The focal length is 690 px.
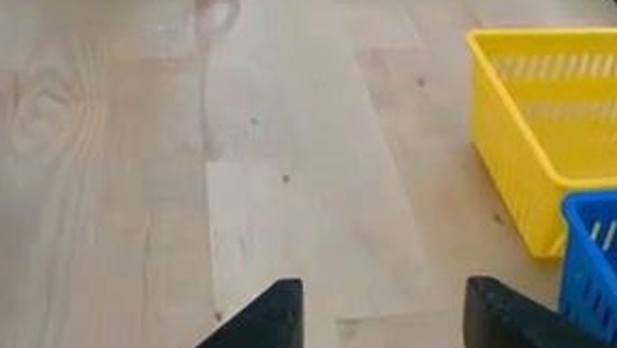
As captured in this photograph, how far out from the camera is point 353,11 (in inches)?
17.88

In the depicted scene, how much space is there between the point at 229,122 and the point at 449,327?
6.14 inches

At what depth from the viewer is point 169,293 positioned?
0.903ft

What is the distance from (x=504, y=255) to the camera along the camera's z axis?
30.4cm

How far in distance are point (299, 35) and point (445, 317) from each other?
0.217 meters

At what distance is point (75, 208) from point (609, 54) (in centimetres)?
27.2

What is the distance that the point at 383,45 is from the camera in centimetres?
42.5

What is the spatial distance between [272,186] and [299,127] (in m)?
0.048

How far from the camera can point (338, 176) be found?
1.096 feet

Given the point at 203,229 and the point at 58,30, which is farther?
the point at 58,30

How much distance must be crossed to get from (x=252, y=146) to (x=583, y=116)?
17.7 cm

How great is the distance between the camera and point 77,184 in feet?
1.038

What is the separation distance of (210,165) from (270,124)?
4.3cm

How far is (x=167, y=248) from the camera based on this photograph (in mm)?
292

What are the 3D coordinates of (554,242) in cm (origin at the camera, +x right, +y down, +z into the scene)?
(10.4, 2.9, 29.0)

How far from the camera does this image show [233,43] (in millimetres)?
414

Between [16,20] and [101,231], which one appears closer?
[101,231]

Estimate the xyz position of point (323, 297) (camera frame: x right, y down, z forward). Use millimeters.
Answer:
(6, 50, 279)

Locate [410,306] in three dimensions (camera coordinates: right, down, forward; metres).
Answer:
(0.042, 0.054, 0.279)

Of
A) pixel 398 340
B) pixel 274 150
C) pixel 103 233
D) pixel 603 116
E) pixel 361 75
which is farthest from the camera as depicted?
pixel 361 75

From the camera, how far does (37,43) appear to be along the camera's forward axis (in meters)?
0.399

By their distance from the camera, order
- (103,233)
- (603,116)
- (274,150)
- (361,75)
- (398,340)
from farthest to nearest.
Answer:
1. (361,75)
2. (603,116)
3. (274,150)
4. (103,233)
5. (398,340)
